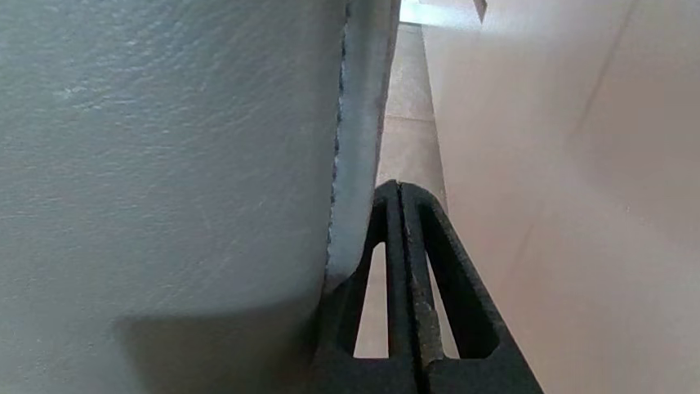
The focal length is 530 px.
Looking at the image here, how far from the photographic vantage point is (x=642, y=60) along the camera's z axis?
0.497 meters

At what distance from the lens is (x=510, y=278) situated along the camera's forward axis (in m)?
0.795

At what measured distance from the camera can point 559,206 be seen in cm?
64.2

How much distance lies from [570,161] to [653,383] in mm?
305

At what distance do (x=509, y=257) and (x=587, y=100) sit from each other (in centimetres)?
29.6

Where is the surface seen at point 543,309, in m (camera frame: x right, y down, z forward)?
(0.236, 0.137, 0.634)

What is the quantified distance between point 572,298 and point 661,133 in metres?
0.201

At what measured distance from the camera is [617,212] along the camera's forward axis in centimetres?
49.5

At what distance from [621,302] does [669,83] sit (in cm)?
19.0

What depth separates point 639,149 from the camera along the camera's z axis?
47.1 centimetres

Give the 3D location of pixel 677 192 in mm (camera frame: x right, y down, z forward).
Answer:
(251, -3, 401)

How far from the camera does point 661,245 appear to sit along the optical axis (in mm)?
411

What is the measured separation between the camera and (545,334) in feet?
2.014

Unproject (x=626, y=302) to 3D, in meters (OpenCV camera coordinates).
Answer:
(0.239, 0.091, 0.449)

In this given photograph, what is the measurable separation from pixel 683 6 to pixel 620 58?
0.103 m

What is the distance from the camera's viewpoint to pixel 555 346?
581mm

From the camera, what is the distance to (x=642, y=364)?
40.6 centimetres
